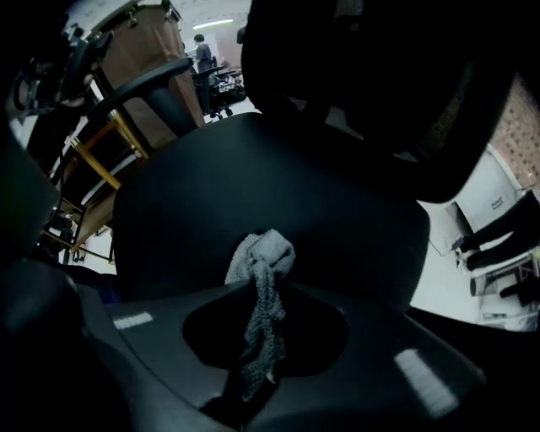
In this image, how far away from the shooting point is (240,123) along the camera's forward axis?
257 mm

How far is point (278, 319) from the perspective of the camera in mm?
89

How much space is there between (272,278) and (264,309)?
2.8cm

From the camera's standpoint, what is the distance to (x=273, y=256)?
11.0 centimetres

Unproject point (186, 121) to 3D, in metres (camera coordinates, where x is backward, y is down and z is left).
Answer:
(-0.247, -0.242, 0.214)

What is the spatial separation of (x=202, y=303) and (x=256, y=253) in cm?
6.2

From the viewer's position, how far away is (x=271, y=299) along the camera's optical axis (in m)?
0.097

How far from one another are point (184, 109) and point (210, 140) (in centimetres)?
14.5

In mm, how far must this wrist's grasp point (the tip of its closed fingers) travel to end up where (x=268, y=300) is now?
22

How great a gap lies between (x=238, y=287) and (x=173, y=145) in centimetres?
31.9

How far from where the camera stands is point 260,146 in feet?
0.671

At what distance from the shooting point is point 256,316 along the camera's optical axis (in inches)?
3.59

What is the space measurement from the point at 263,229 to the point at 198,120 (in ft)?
2.263

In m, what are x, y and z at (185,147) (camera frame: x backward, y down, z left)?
(-0.217, -0.142, 0.178)

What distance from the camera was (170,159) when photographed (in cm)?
20.5

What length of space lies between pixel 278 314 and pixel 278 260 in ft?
0.153

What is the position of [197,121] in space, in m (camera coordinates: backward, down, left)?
(-0.467, -0.438, 0.344)

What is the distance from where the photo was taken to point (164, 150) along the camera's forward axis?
0.220 meters

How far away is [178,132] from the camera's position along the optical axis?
0.254m
